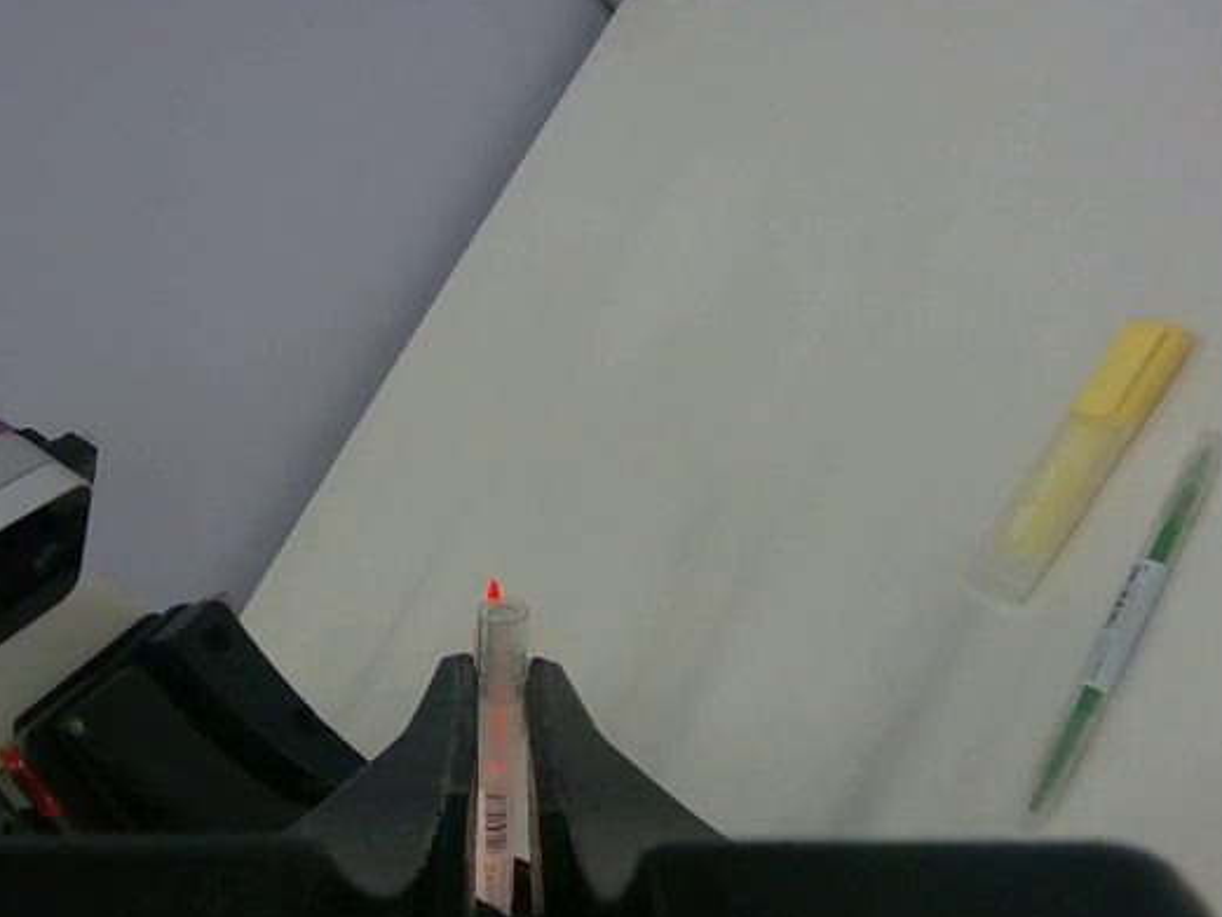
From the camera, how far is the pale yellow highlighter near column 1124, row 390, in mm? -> 327 millimeters
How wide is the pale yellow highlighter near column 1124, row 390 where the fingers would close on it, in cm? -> 2.3 centimeters
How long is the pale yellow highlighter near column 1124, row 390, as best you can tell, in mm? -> 115 millimeters
